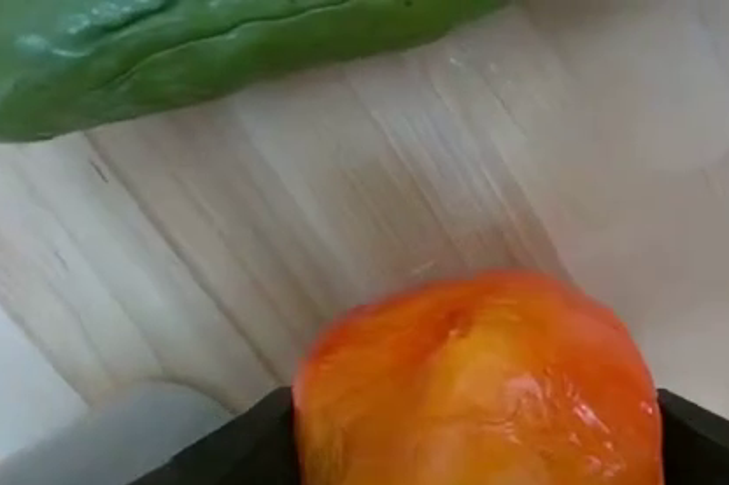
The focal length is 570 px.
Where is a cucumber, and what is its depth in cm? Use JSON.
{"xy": [120, 63], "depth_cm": 8.7}
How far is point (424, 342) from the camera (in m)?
0.089
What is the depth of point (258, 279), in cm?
13.6
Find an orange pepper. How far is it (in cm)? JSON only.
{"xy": [474, 421], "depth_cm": 8.2}
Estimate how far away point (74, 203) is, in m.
0.136
